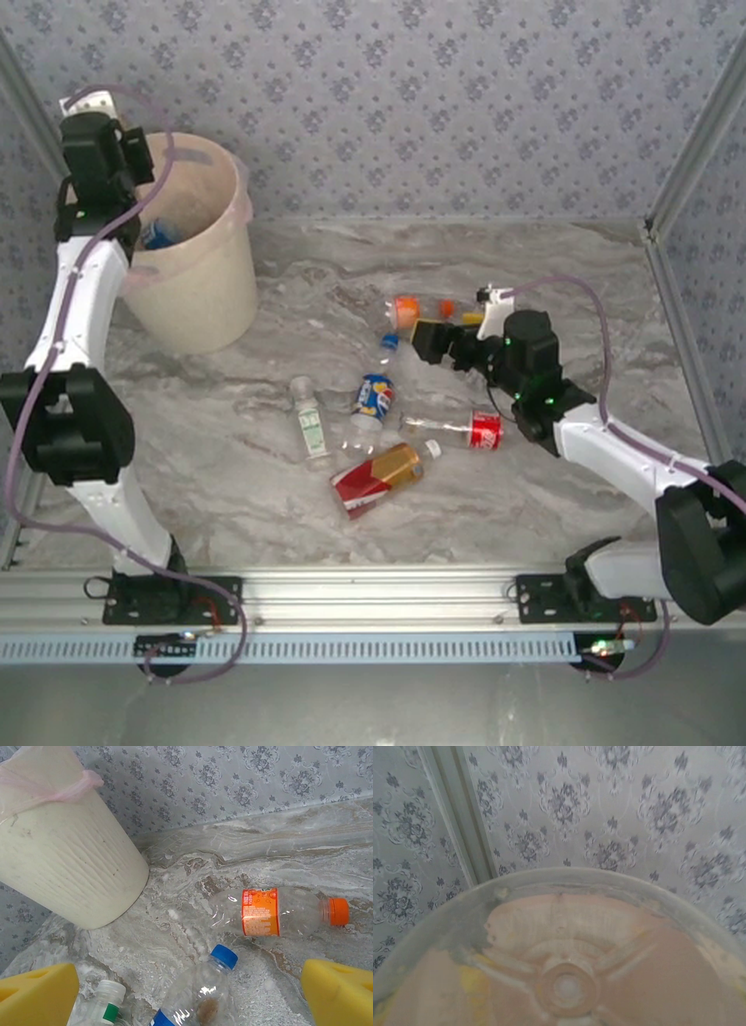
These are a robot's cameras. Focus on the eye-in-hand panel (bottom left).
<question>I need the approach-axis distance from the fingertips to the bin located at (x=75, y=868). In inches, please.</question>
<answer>Approx. 11.4 inches.</answer>
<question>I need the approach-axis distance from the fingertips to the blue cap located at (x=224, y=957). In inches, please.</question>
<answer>Approx. 5.0 inches.</answer>
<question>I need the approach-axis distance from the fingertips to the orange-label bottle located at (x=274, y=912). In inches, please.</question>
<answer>Approx. 5.9 inches.</answer>
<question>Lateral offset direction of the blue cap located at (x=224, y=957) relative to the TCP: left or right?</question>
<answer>It's right for the blue cap located at (x=224, y=957).</answer>
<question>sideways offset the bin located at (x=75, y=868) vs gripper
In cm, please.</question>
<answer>I'd say 18.7 centimeters to the left.</answer>
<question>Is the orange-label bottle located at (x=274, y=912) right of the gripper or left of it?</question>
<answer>Right, judging by the image.</answer>
